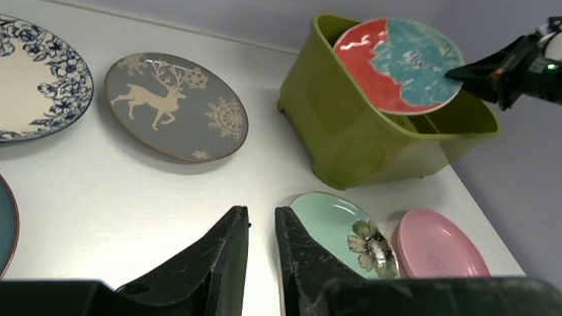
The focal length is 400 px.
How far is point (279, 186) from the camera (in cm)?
59.4
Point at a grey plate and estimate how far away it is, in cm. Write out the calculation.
Position in the image: (176, 107)
Endpoints: (109, 70), (242, 143)
Size in pixels = √((242 − 109)² + (143 − 70)²) = 152 px
Real size ≈ 20.9 cm
Depth = focal length × real size / size in pixels = 400 × 20.9 / 152 = 55.0 cm
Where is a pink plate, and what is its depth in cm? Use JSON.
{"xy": [432, 249], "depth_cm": 67.0}
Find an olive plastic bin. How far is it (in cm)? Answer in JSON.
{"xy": [358, 144], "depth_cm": 56.8}
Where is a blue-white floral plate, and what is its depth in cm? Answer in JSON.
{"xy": [19, 82], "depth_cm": 47.3}
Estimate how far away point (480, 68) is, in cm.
59.4
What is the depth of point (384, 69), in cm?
64.2
